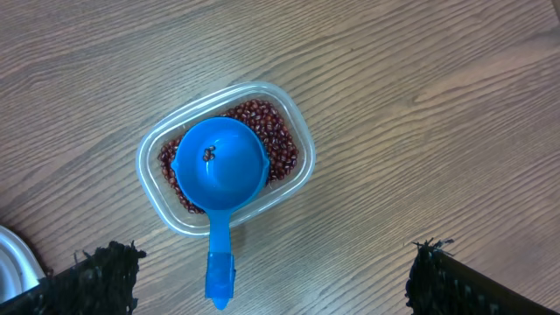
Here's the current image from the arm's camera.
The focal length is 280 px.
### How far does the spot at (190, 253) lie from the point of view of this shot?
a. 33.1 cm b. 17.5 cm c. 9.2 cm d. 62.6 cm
a

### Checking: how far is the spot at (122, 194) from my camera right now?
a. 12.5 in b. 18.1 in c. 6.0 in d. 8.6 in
a

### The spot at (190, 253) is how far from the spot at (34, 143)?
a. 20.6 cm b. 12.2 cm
a

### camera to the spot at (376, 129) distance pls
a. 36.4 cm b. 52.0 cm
a

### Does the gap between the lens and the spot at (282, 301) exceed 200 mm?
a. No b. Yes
b

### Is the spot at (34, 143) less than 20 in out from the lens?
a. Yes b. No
a

